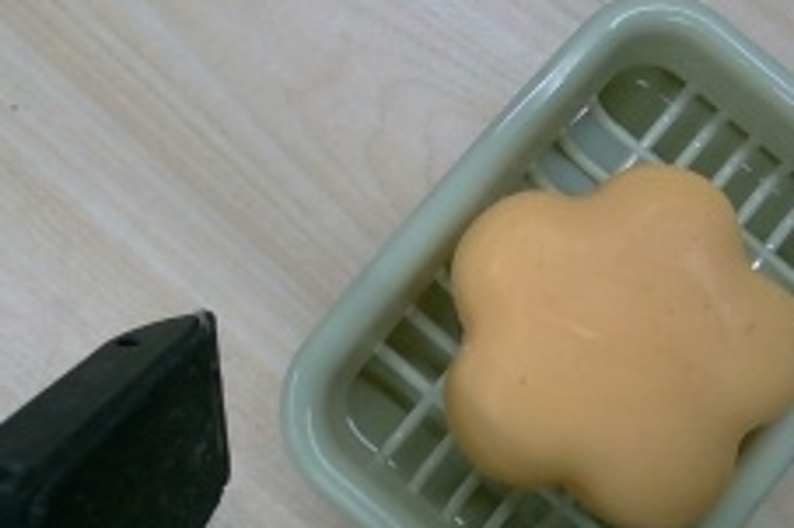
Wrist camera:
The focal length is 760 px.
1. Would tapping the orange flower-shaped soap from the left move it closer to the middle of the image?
no
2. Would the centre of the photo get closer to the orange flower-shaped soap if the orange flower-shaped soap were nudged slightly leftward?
yes
